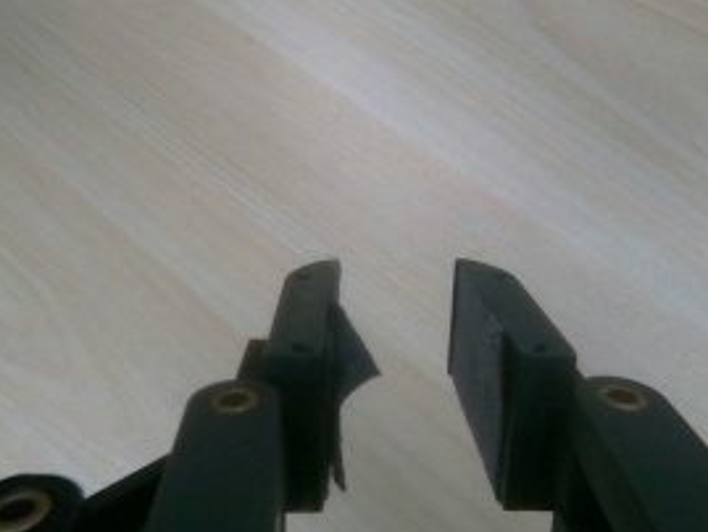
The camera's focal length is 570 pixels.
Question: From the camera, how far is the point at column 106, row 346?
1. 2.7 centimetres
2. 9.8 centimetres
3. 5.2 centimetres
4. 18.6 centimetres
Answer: 4. 18.6 centimetres

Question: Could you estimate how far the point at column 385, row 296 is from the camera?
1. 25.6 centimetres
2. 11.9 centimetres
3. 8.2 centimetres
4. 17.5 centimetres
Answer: 4. 17.5 centimetres

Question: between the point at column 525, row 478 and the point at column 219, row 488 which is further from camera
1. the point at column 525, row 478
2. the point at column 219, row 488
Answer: 1. the point at column 525, row 478

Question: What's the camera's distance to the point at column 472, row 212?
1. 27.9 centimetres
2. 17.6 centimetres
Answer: 2. 17.6 centimetres

